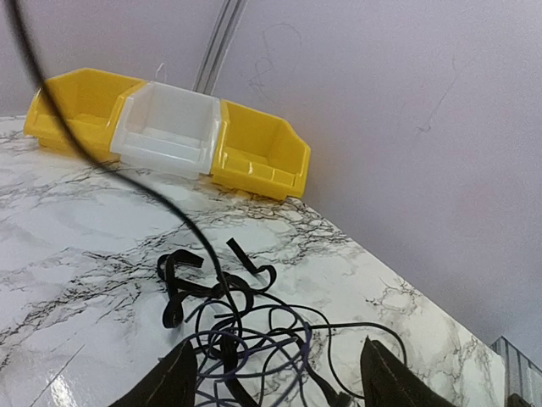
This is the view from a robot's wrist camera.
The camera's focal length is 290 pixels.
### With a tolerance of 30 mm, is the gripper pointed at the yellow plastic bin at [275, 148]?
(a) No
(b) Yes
(b) Yes

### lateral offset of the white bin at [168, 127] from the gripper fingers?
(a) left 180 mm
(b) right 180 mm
(a) left 180 mm

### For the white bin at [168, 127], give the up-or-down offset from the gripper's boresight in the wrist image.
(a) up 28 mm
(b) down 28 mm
(a) up 28 mm

